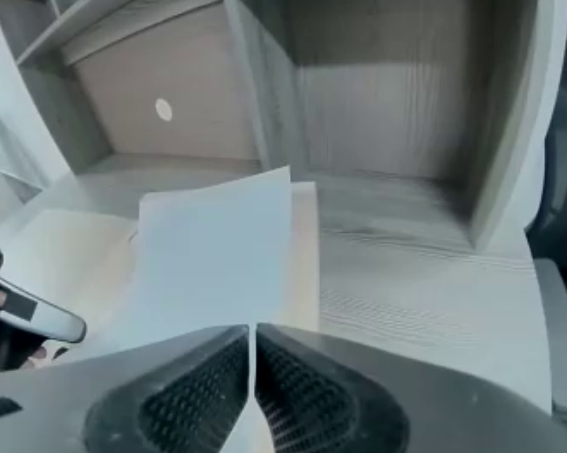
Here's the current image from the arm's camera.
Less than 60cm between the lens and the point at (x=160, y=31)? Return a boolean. True
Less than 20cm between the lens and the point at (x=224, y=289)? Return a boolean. False
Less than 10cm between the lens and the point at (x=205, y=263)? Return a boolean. False
